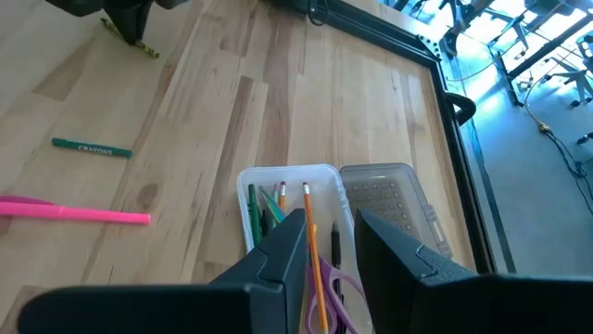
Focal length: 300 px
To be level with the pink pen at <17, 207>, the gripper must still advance 13.9 centimeters.
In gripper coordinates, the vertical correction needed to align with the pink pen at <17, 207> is 7.1 centimeters down.
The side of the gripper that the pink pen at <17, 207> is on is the left.
